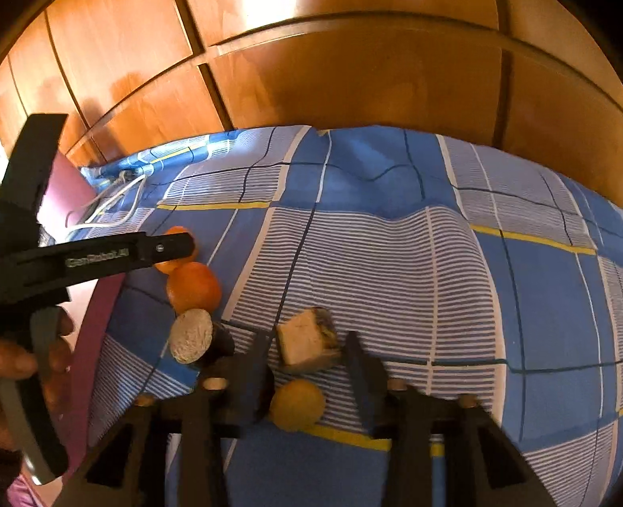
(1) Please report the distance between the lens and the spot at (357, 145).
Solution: 24.2cm
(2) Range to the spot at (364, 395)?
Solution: 7.5cm
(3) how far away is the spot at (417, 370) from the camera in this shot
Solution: 11.2cm
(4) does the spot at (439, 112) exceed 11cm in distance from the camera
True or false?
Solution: True
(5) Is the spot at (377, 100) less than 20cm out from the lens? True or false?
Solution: False
